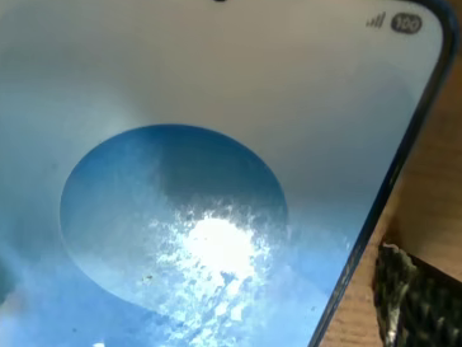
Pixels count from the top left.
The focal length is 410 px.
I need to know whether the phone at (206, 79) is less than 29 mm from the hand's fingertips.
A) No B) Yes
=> A)
